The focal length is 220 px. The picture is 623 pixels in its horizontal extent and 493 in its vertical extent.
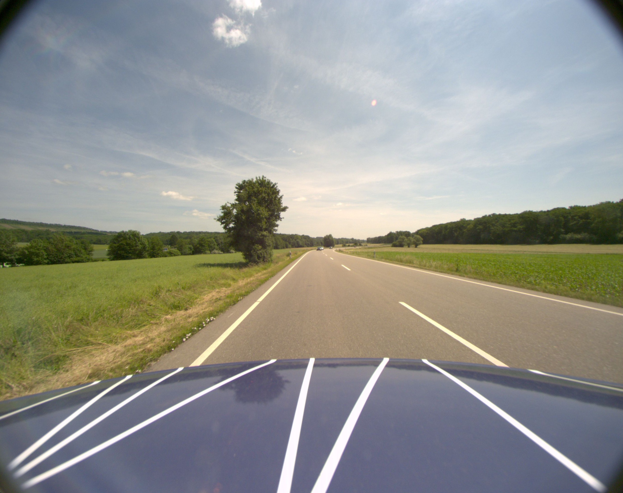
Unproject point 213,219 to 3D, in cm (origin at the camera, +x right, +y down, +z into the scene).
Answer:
(-976, -284, 2150)

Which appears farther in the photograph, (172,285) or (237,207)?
(237,207)

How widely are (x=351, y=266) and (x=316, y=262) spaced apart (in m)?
5.54

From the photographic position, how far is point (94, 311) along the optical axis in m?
6.61

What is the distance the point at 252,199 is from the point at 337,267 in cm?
1117

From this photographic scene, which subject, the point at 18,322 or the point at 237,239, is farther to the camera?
the point at 237,239

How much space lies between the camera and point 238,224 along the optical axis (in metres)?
24.9

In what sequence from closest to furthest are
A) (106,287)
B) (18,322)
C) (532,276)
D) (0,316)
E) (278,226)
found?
(18,322) < (0,316) < (106,287) < (532,276) < (278,226)

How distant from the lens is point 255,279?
12.1 m

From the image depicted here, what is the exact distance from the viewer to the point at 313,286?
30.1 feet

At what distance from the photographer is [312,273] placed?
1313 cm

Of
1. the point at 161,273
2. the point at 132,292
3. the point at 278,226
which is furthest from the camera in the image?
the point at 278,226

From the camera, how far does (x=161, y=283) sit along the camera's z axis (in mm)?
11420

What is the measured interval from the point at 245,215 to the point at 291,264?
6799mm

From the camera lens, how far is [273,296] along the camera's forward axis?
745 cm

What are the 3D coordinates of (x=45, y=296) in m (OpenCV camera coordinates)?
(-11.02, 1.97, 9.01)

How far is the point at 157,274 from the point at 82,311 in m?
8.54

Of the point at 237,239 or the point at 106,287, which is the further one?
the point at 237,239

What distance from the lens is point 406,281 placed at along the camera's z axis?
998 cm

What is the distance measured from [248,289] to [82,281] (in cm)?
1242

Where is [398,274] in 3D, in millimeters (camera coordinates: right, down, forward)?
(4831, 1453, 12345)

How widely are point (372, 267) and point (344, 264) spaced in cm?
386

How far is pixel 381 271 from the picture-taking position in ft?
44.9
